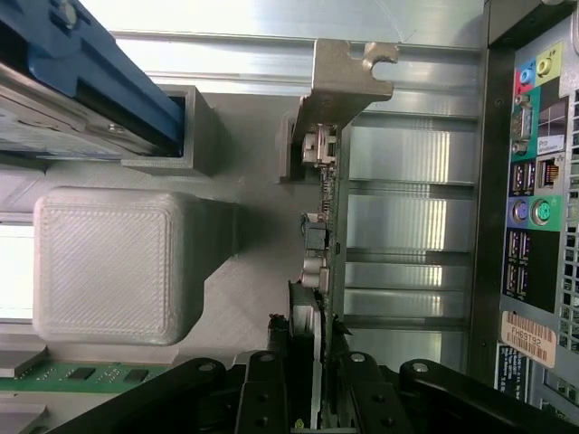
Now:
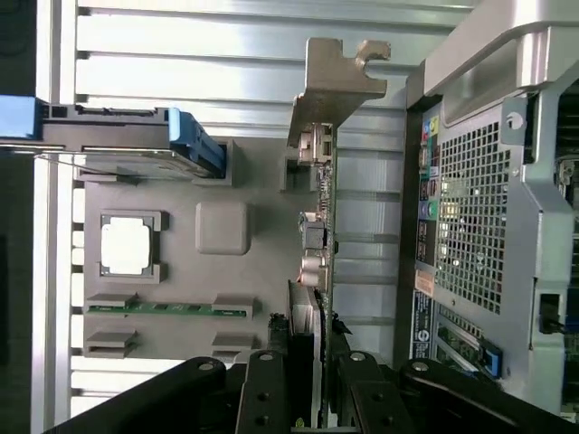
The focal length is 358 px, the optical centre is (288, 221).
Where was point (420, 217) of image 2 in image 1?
[510, 224]
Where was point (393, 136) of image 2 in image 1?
[459, 95]
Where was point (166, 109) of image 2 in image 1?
out of view
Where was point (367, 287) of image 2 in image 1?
[417, 334]
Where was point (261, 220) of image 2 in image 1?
[248, 228]
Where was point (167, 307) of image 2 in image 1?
[91, 376]
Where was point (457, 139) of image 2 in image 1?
out of view
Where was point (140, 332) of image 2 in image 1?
[51, 412]
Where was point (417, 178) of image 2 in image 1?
[504, 160]
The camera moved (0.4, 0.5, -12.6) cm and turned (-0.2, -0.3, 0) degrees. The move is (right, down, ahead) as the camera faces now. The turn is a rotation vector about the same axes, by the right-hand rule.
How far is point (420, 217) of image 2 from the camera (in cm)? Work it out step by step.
In image 1: (510, 224)
Lens distortion: small
Without the rotation = (510, 224) rotated by (0.2, 0.3, 0) degrees = (513, 223)
Disparity in x = 513 - 420 = 93 px
Pixels from centre = 513 - 288 = 225 px
Depth = (focal length * move right - pixels from centre * move ahead) / disparity = (358 * 0.4 - 225 * (-12.6)) / 93 = (143.2 - (-2835)) / 93 = 2978.2 / 93 = 32.0 cm
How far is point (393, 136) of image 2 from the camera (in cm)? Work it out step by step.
In image 1: (459, 95)
Lens distortion: small
Without the rotation = (459, 95) rotated by (0.2, 0.3, 0) degrees = (462, 93)
Disparity in x = 462 - 393 = 69 px
Pixels from centre = 462 - 288 = 174 px
Depth = (focal length * move right - pixels from centre * move ahead) / disparity = (358 * 0.4 - 174 * (-12.6)) / 69 = (143.2 - (-2192.4)) / 69 = 2335.6 / 69 = 33.8 cm
